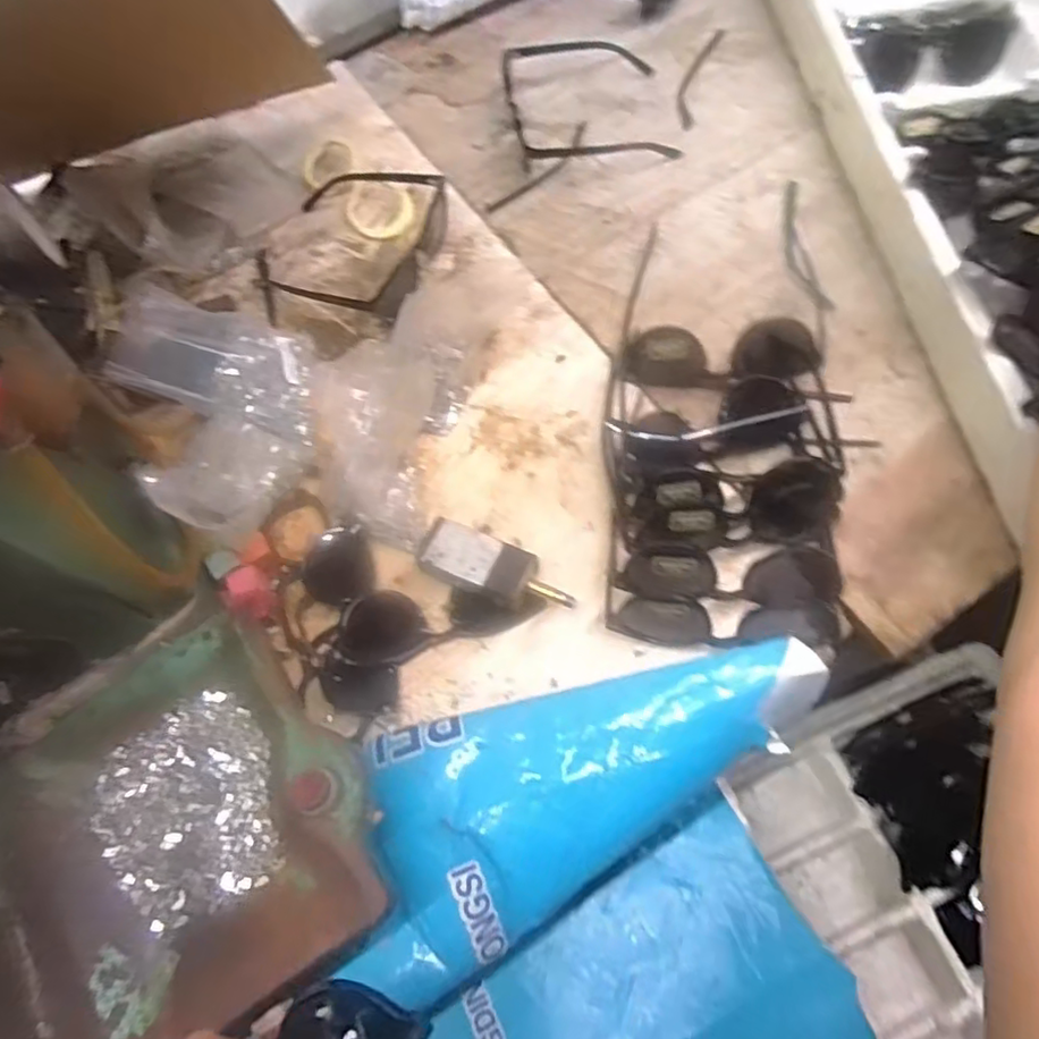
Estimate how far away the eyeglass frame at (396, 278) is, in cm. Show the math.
Endpoints: (261, 248), (441, 248)
Real size ≈ 15.3 cm
Size in pixels = 441 − 261 = 180 px
Focal length ≈ 700 px
Distance = focal length × real size ÷ size in pixels = 700 × 15.3 ÷ 180 = 59.5 cm
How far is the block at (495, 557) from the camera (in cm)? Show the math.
Endpoints: (421, 541), (575, 604)
Real size ≈ 11.1 cm
Size in pixels = √((575 − 421)² + (604 − 541)²) = 166 px
Distance = focal length × real size ÷ size in pixels = 700 × 11.1 ÷ 166 = 46.8 cm
